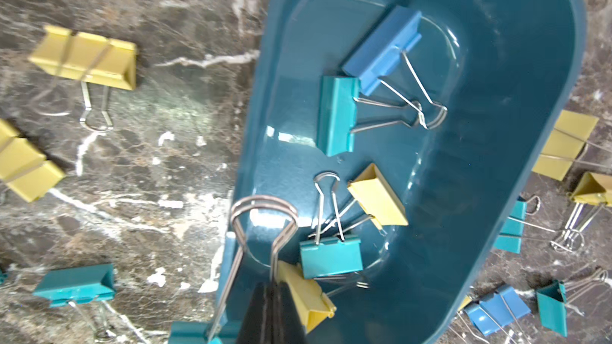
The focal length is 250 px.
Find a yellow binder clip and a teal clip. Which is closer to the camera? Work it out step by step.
Yellow binder clip: pixel (84, 57), depth ≈ 15.1 cm
Teal clip: pixel (549, 295), depth ≈ 27.0 cm
Compare the depths: 15.1 < 27.0
Answer: yellow binder clip
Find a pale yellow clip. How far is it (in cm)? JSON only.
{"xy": [315, 308], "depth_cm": 18.2}
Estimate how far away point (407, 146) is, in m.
0.199
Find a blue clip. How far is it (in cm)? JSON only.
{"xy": [82, 285], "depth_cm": 19.4}
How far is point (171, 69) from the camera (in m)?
0.172
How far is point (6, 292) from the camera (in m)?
0.210
